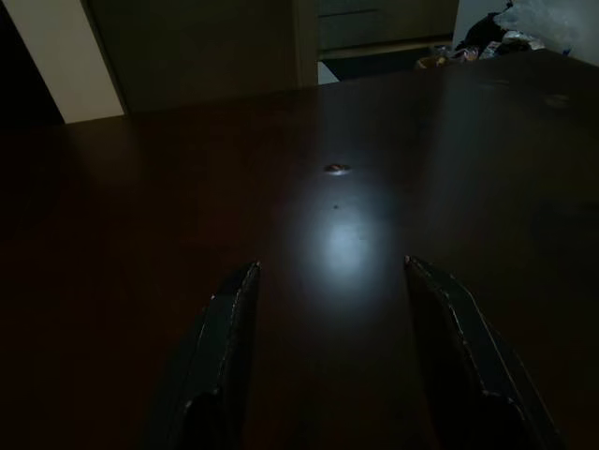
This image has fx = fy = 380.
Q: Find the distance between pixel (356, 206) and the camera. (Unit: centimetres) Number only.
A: 35.3
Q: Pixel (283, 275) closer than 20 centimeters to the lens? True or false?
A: False.
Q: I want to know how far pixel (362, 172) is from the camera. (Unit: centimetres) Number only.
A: 40.1
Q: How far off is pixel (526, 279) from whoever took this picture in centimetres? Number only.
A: 26.3
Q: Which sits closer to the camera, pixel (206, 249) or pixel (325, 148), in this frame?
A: pixel (206, 249)
